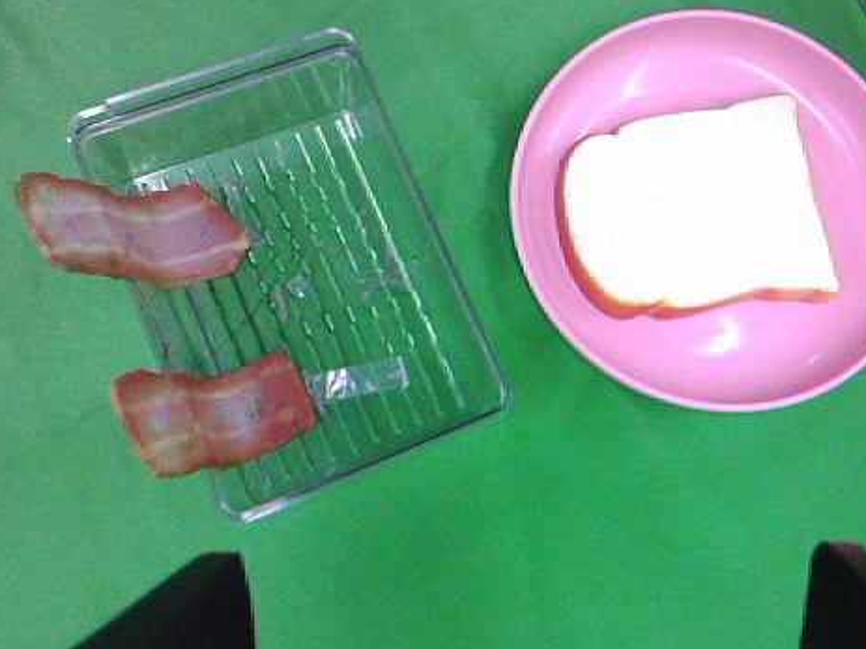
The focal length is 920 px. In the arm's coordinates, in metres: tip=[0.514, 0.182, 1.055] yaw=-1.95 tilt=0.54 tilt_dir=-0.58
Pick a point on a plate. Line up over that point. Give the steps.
Plate: at (760, 354)
Going straight down, the gripper lands at: (427, 544)
Gap right in the image: about 0.165 m
Gap up in the image: about 0.097 m
Image right, in the arm's axes = (cos(yaw), sin(yaw)) = (cos(-1.95), sin(-1.95)) = (-0.370, -0.929)
Image up, in the arm's axes = (-sin(yaw), cos(yaw)) = (0.929, -0.370)
Move = gap right * image right + gap up * image up = 0.165 * (-0.370, -0.929) + 0.097 * (0.929, -0.370) = (0.029, -0.189) m
Goal = tip + move = (0.514, 0.182) + (0.029, -0.189) = (0.543, -0.007) m
Distance to move = sqrt(0.029^2 + (-0.189)^2) = 0.191 m
Lined up before the move (within 0.02 m)? 0.191 >= 0.02, so no
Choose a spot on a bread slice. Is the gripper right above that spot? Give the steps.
Bread slice: at (689, 206)
Going straight down, the gripper lands at: (427, 544)
Gap right in the image: about 0.122 m
Gap up in the image: about 0.166 m
Image right, in the arm's axes = (cos(yaw), sin(yaw)) = (cos(-1.95), sin(-1.95)) = (-0.370, -0.929)
Image up, in the arm's axes = (-sin(yaw), cos(yaw)) = (0.929, -0.370)
Move = gap right * image right + gap up * image up = 0.122 * (-0.370, -0.929) + 0.166 * (0.929, -0.370) = (0.109, -0.175) m
Goal = tip + move = (0.514, 0.182) + (0.109, -0.175) = (0.623, 0.007) m
Distance to move = sqrt(0.109^2 + (-0.175)^2) = 0.206 m
Lined up (within 0.02 m)? 0.206 >= 0.02, so no
